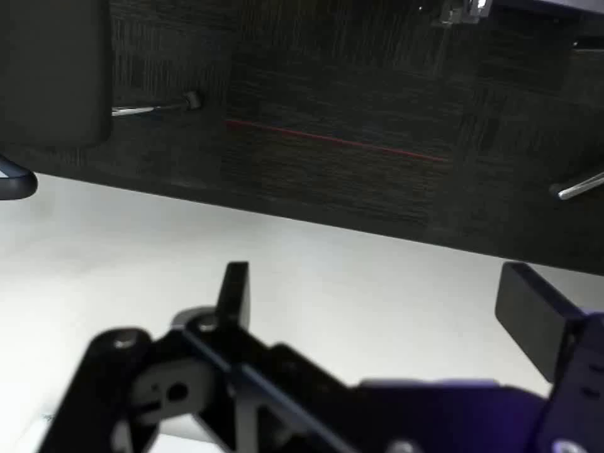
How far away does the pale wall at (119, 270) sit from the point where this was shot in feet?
Its depth is about 2.9 feet.
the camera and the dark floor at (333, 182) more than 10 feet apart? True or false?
false
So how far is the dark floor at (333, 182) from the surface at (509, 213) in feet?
~1.6 feet
